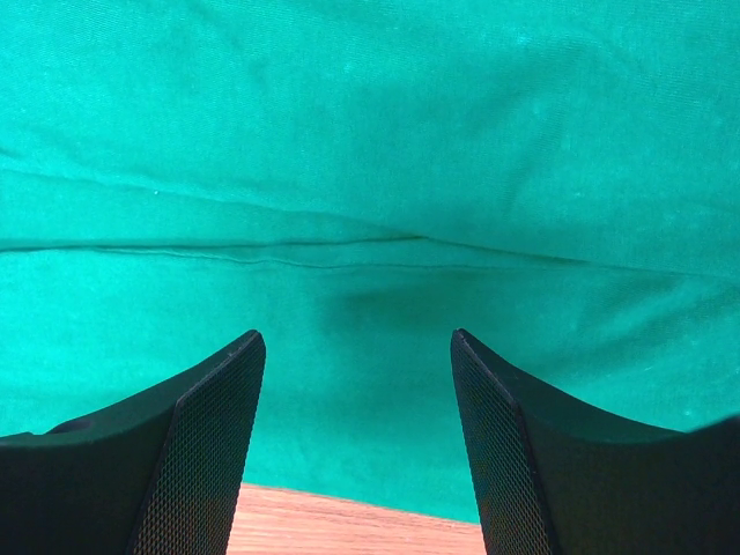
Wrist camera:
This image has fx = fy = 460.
Prompt: What is the Euclidean distance from the gripper fingertips to the green fabric at pixel x=355, y=179?
A: 0.056 m
B: 0.131 m
C: 0.086 m
Response: A

